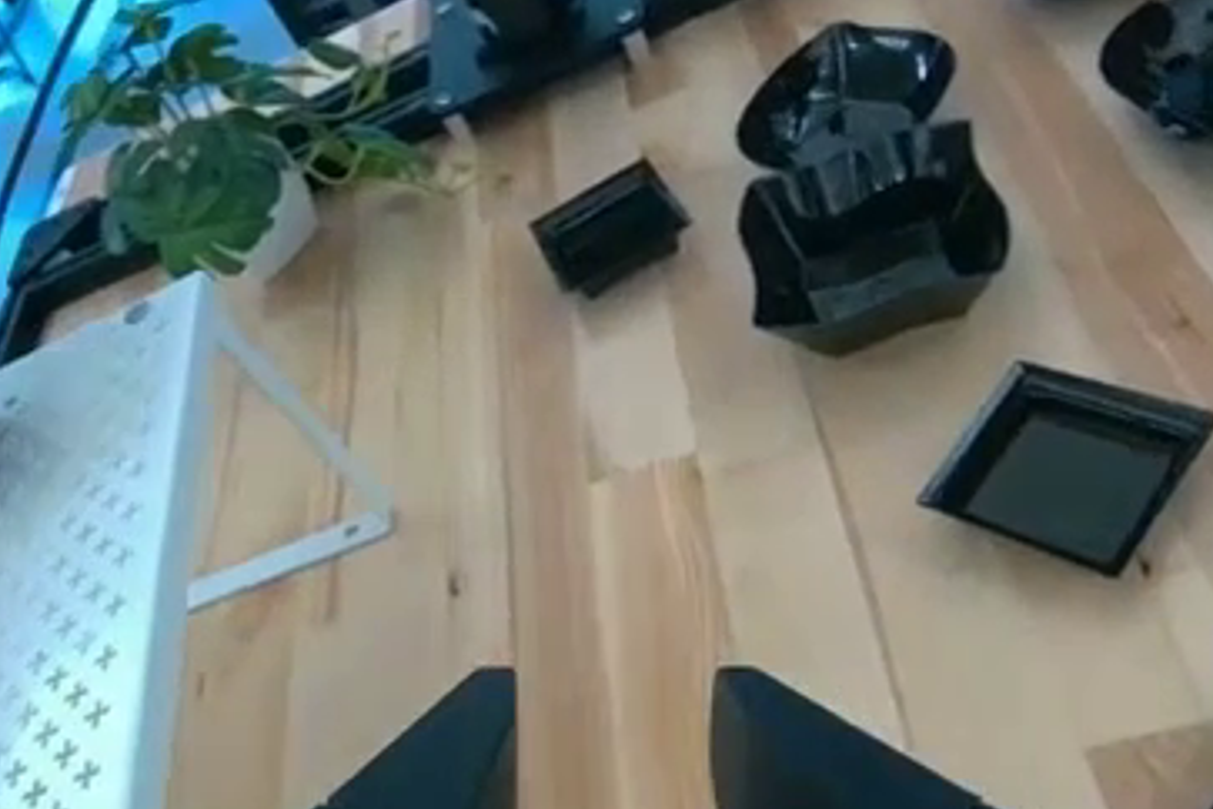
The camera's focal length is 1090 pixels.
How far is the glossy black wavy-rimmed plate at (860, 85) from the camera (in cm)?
42.7
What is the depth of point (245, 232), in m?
0.518
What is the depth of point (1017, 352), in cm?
36.9
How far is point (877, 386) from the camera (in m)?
0.387
